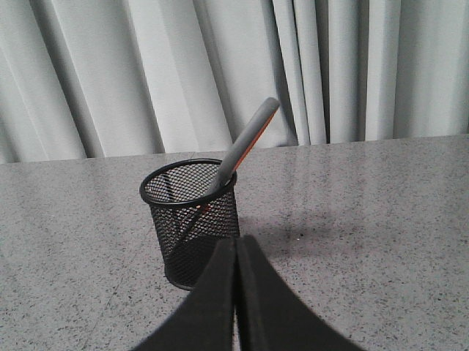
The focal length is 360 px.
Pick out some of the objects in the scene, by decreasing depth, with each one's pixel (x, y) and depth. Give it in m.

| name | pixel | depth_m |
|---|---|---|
| white curtain | [79, 78] | 0.621 |
| black mesh pen holder | [189, 224] | 0.299 |

